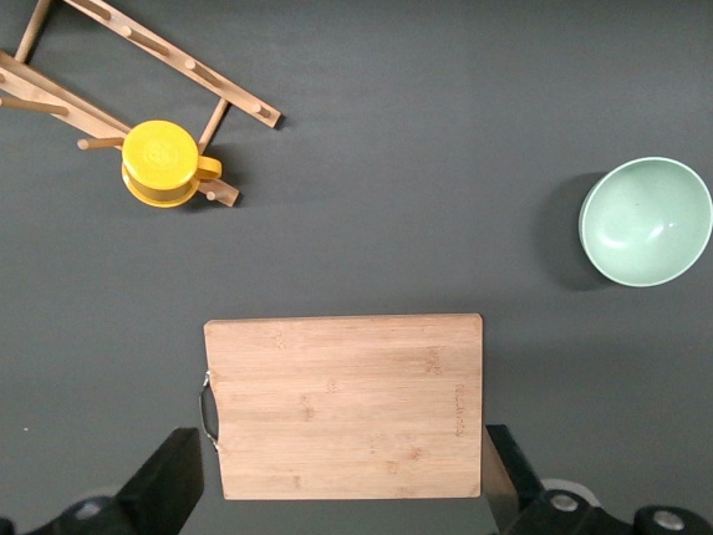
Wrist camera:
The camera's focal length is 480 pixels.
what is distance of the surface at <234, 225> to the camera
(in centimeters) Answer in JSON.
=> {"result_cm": 57.1}
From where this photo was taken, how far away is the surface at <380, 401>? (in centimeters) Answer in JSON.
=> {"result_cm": 58.3}
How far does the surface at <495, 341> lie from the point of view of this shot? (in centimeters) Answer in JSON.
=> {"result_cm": 57.3}
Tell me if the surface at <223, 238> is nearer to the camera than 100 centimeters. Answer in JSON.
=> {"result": true}
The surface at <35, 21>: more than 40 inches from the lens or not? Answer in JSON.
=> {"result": false}
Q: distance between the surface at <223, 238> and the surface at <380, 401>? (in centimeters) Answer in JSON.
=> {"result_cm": 27.1}
